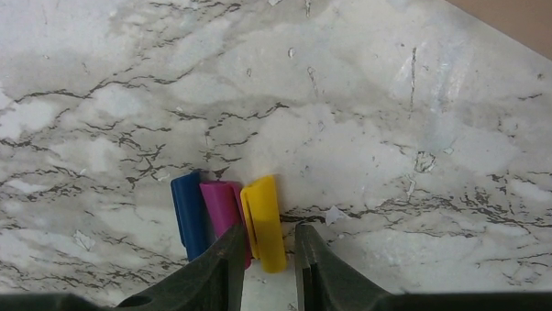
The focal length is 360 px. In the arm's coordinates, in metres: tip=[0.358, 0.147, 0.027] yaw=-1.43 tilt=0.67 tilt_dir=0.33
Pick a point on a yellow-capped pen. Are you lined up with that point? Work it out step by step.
Yellow-capped pen: pixel (259, 195)
Where the gripper would land if it went straight down: (271, 227)
Gap right in the picture ~ -0.004 m
Gap up in the picture ~ 0.014 m
Picture right, in the arm's axes = (cos(yaw), sin(yaw)) = (cos(-1.43), sin(-1.43)) = (0.140, -0.990)
Picture up, in the arm's axes = (-sin(yaw), cos(yaw)) = (0.990, 0.140)
Move = gap right * picture right + gap up * picture up = -0.004 * (0.140, -0.990) + 0.014 * (0.990, 0.140) = (0.013, 0.006) m
New position = tip + move = (0.358, 0.147) + (0.013, 0.006) = (0.371, 0.153) m
Distance to move = sqrt(0.013**2 + 0.006**2) = 0.014 m
Lined up (within 0.02 m)? 0.014 < 0.02, so yes
